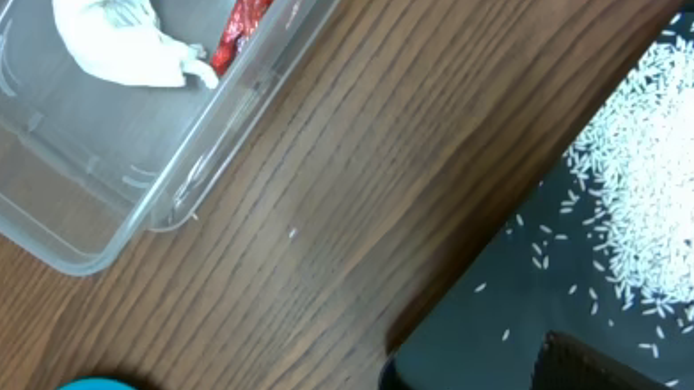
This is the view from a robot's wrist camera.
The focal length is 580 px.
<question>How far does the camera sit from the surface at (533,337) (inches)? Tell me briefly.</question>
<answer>13.2 inches, roughly.</answer>
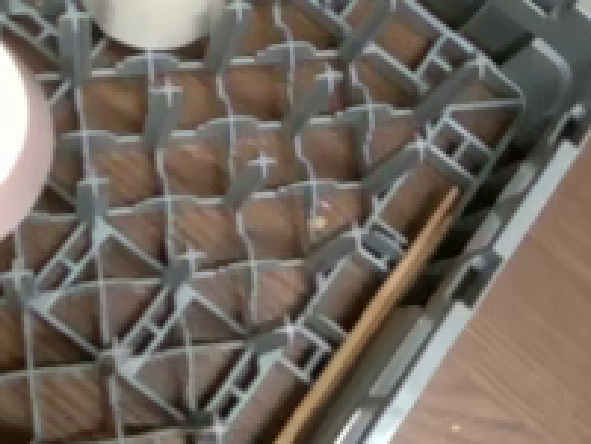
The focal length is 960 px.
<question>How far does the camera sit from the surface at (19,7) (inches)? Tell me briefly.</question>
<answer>19.5 inches, roughly.</answer>
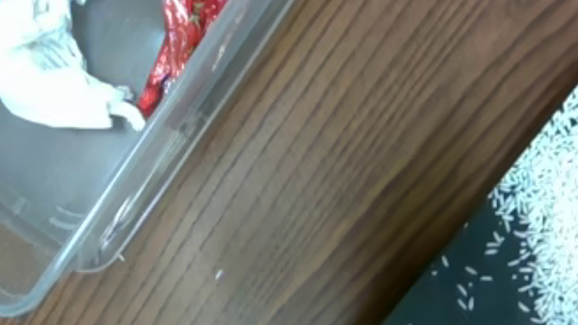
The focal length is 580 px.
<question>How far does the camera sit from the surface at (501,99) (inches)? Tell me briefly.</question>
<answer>13.2 inches, roughly.</answer>
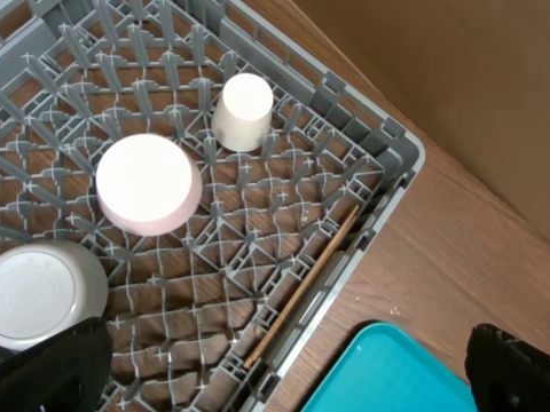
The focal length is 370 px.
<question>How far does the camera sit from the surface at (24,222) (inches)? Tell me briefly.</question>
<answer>17.9 inches, roughly.</answer>
